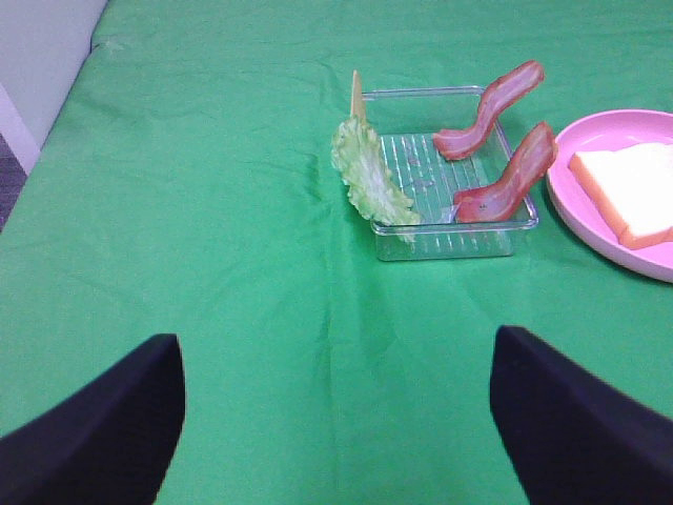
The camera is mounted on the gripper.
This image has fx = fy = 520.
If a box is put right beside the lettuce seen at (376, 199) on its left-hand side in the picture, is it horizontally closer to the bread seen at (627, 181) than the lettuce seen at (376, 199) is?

no

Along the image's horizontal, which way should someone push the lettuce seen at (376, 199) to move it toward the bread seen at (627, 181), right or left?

right

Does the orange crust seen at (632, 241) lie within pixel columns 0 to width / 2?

no

